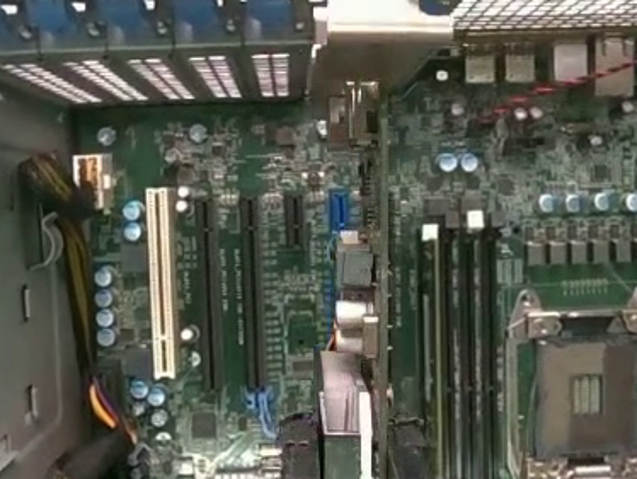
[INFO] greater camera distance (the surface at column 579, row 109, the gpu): the surface at column 579, row 109
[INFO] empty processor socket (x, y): column 586, row 398
